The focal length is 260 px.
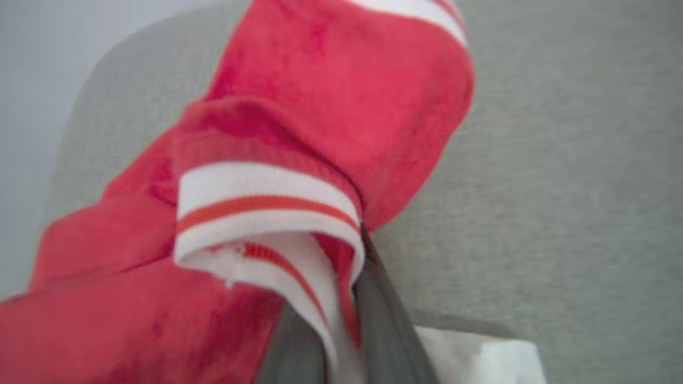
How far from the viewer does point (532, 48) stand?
7.75 inches

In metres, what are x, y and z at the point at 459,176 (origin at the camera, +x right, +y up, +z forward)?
(0.072, 0.003, 0.157)

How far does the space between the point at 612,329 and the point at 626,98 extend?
0.480 ft

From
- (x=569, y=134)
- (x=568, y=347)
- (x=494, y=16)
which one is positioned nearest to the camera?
(x=568, y=347)

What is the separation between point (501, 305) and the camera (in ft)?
0.410

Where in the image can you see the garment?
[331,96]

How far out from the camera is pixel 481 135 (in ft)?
0.546

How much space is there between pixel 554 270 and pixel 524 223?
0.026m

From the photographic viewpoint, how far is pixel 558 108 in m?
0.166

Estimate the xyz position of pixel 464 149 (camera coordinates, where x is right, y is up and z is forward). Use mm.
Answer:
(78, 20, 164)

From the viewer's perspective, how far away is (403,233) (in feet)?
0.487

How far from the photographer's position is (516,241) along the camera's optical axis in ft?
0.446

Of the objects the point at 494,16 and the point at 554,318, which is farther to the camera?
the point at 494,16

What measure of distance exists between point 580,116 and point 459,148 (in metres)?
0.081

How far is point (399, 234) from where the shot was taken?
0.149m

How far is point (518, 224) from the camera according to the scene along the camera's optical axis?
139mm

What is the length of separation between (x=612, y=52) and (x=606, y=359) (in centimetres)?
21.0

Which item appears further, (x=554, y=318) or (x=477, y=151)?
(x=477, y=151)
